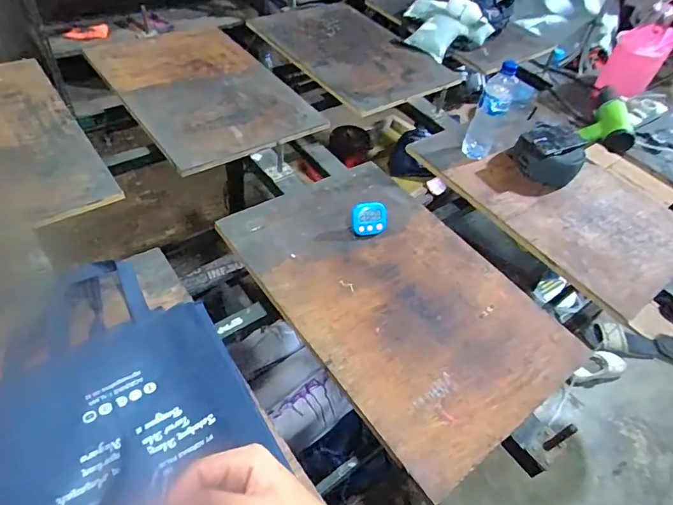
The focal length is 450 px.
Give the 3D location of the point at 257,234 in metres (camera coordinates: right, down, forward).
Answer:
(-0.149, -0.034, 0.853)

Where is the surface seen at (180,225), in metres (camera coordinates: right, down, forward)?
(-0.716, -0.124, 2.080)

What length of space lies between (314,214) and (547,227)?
19.76 inches

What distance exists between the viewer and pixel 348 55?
1365 millimetres

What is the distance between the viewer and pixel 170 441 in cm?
59.4

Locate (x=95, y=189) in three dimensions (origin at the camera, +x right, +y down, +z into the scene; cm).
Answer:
(-48.8, -12.9, 92.2)

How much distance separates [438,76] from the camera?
4.520 feet

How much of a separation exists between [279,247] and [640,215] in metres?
0.858

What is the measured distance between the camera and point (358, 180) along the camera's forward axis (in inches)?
40.92

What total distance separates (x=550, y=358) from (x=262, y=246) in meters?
0.535

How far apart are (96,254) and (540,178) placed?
1.703 meters

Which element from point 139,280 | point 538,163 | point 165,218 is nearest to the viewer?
point 139,280

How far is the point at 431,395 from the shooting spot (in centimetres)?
70.5

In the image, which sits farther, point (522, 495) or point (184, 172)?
point (522, 495)

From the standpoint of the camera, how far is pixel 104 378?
650mm

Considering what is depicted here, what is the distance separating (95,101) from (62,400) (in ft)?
6.775

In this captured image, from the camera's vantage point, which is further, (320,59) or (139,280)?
(320,59)

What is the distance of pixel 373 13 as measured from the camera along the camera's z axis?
5.938 ft

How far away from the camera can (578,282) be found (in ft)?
2.976

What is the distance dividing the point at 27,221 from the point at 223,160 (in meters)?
0.391

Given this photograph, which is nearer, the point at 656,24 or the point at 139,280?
the point at 139,280

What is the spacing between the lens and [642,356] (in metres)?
1.960

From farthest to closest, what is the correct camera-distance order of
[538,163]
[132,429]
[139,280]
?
[538,163] → [139,280] → [132,429]
